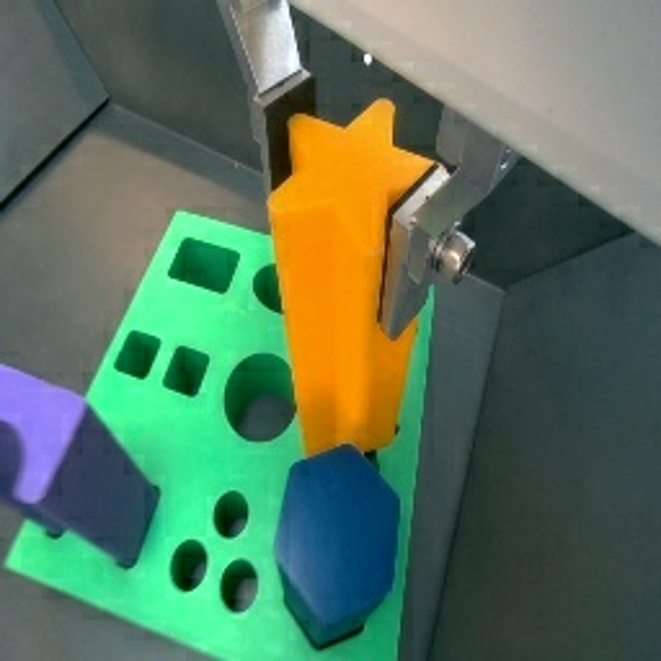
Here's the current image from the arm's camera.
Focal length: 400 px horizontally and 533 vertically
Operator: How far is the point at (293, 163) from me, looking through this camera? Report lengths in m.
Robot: About 0.149 metres.
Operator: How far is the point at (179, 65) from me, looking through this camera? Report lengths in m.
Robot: About 0.409 metres.
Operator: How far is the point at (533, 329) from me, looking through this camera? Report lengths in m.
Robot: About 0.336 metres.
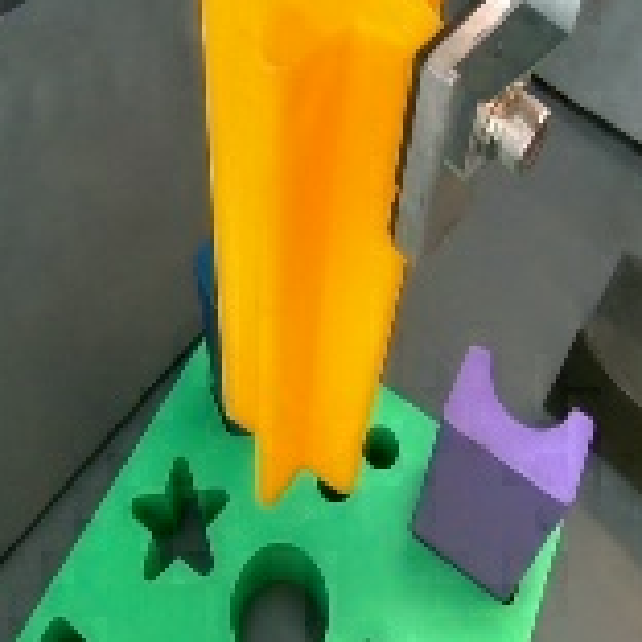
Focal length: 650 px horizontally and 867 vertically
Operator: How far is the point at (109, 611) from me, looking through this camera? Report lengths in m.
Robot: About 0.348 metres.
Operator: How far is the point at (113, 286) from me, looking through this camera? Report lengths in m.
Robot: About 0.430 metres.
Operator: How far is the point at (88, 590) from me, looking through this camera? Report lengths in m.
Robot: About 0.352 metres.
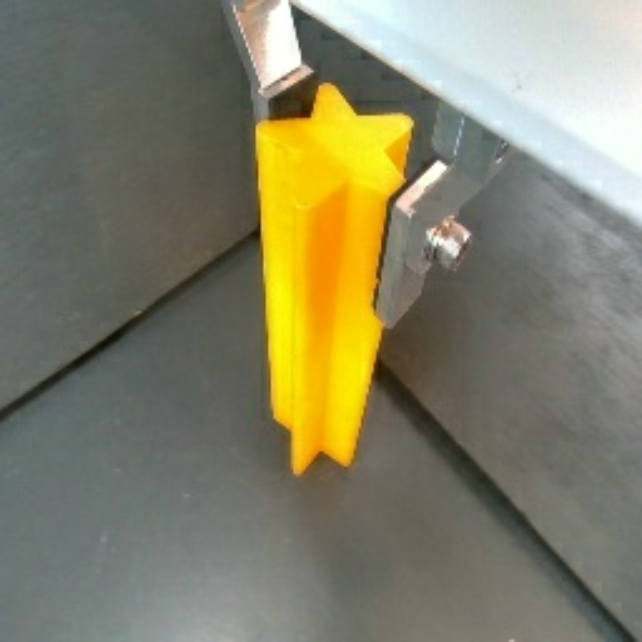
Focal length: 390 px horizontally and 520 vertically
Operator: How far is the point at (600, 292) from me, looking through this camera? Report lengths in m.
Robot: About 0.203 metres.
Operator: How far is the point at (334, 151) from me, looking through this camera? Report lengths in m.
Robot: About 0.132 metres.
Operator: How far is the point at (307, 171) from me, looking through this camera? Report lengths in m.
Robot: About 0.127 metres.
